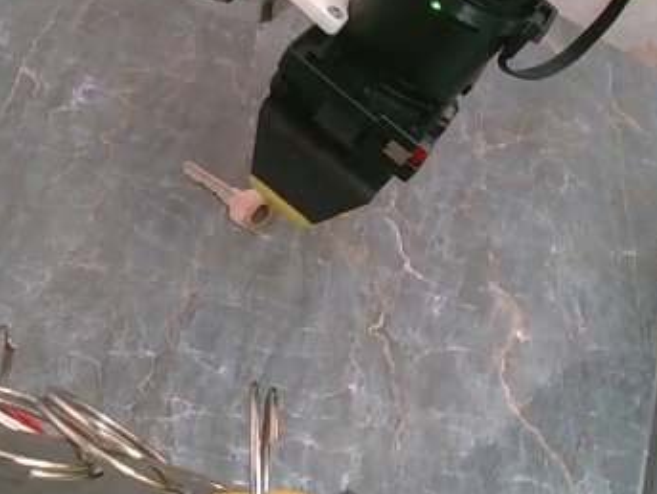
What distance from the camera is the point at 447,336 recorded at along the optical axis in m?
0.374

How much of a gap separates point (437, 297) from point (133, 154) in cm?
16.9

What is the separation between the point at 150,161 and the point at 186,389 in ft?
0.407

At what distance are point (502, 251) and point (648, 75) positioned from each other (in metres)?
0.279

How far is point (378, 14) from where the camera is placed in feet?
0.911

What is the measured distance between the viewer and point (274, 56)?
1.498 feet

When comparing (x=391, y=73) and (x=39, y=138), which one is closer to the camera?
(x=391, y=73)

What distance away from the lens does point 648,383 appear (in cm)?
40.8

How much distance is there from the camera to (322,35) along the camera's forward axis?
0.944 feet

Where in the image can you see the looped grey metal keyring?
(27, 433)

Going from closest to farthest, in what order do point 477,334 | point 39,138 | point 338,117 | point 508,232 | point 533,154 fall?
point 338,117, point 39,138, point 477,334, point 508,232, point 533,154

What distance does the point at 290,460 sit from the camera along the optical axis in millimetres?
304

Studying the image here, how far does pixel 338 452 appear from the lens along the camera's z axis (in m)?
0.313

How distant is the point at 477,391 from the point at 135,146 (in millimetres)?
204

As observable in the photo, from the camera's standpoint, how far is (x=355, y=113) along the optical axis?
27.6cm

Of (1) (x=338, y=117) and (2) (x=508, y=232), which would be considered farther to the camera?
(2) (x=508, y=232)

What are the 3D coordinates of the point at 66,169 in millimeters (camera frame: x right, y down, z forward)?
(-124, -37, 347)

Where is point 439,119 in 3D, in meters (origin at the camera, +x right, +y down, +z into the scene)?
(0.042, -0.049, 0.295)
